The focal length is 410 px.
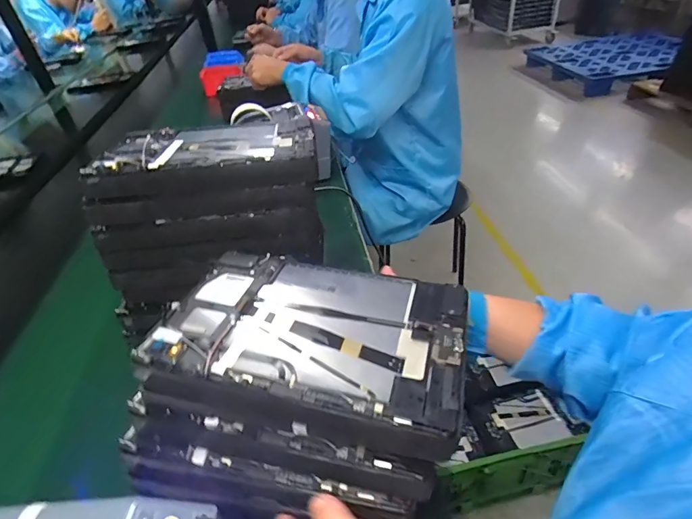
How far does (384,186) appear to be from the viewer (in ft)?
3.656

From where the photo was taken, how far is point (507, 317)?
423mm

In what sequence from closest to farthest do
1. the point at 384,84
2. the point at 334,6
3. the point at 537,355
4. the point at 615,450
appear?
1. the point at 615,450
2. the point at 537,355
3. the point at 384,84
4. the point at 334,6

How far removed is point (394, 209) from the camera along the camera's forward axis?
3.681 feet

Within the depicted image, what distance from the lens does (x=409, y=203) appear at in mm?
1111

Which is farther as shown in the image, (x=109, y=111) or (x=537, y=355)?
(x=109, y=111)

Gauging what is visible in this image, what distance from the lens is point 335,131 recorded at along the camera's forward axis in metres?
0.958

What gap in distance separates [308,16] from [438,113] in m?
1.169

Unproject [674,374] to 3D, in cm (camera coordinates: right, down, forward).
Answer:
(20.0, 7.0, 24.7)

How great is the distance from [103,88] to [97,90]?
24 mm

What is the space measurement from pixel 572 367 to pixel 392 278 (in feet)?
0.615

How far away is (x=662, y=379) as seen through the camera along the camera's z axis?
9.91 inches

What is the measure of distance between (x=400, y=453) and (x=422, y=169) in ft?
2.994

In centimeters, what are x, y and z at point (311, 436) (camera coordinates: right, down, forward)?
(-2.5, 12.7, 29.0)

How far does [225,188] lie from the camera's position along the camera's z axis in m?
0.427

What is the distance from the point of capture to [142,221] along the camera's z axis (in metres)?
0.432

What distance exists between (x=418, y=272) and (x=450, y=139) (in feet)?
2.433

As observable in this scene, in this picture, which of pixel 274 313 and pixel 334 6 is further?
pixel 334 6

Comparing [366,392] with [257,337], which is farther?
[257,337]

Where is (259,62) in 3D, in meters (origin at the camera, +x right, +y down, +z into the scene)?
(-0.209, -0.478, 0.986)

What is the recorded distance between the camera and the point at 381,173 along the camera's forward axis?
3.588ft

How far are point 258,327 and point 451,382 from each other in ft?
0.501

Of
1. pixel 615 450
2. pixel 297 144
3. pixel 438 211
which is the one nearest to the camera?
pixel 615 450
